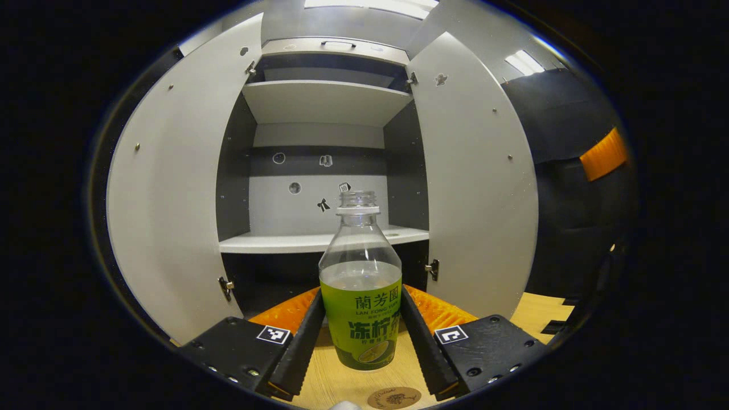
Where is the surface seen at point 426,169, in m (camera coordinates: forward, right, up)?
(0.408, 0.150, 0.103)

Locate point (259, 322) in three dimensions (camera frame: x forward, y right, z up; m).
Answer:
(0.072, -0.060, -0.076)

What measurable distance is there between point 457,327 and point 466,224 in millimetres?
277

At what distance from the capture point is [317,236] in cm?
44.4

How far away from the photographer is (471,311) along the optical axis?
0.833 ft

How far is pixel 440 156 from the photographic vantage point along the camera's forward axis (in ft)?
1.165

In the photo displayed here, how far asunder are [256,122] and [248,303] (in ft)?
2.094

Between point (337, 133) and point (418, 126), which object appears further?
point (337, 133)

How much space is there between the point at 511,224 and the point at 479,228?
0.067m

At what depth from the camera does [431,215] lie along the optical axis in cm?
39.9

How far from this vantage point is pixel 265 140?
51.3 cm

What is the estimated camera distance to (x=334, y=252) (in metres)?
0.117

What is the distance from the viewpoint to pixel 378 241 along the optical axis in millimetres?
117

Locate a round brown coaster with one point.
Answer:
(394, 397)

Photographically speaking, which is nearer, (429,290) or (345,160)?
(429,290)

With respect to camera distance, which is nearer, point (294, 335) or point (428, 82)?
point (294, 335)

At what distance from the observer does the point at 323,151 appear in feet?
1.900

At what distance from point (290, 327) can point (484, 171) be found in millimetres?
330
